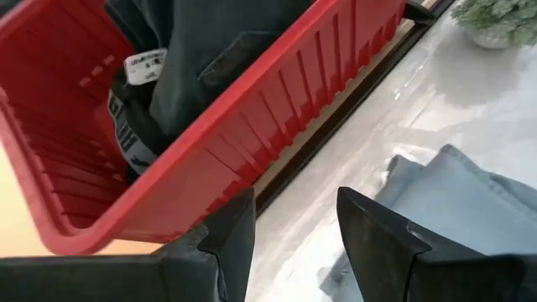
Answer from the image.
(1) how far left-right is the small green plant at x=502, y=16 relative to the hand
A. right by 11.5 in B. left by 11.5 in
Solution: A
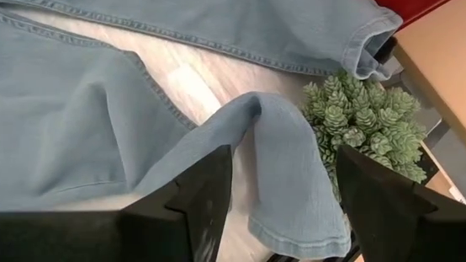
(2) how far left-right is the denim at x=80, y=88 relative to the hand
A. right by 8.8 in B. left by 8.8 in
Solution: B
